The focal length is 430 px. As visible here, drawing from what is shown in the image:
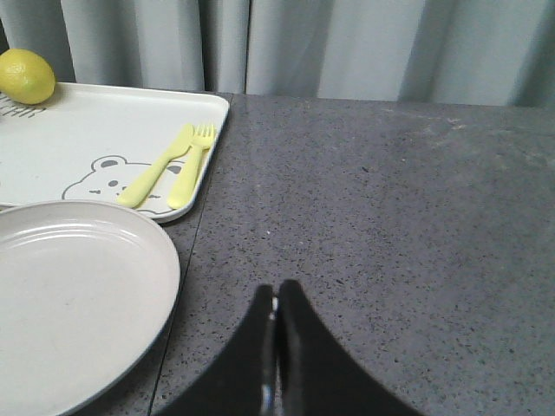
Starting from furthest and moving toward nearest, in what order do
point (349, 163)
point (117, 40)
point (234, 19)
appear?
point (117, 40), point (234, 19), point (349, 163)

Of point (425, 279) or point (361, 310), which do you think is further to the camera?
point (425, 279)

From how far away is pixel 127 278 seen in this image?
335 millimetres

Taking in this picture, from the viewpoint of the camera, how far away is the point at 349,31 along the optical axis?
61.5 cm

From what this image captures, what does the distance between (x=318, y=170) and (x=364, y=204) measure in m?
0.07

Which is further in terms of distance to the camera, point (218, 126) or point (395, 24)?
point (395, 24)

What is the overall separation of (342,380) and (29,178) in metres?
0.45

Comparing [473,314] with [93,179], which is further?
[93,179]

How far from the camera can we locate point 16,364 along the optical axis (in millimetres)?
275

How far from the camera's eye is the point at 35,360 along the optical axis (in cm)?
27.7

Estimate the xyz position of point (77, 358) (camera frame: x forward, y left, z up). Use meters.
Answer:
(0.280, 0.128, -0.104)

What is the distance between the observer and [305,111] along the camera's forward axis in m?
0.60

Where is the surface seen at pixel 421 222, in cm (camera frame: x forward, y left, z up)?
(41.5, -14.1, -2.4)

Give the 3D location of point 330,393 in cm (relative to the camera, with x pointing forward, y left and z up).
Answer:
(6.5, -0.8, -3.0)

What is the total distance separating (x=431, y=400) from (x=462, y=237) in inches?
6.93

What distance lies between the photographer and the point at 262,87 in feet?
2.14

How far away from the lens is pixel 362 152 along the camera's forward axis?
0.52 meters

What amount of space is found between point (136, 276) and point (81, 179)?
0.520 ft

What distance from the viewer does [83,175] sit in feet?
1.46

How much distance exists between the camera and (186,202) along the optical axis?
403mm

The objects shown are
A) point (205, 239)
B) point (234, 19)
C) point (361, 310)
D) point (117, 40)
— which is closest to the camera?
point (361, 310)

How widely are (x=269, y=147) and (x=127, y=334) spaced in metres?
0.29

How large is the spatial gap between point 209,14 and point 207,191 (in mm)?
304
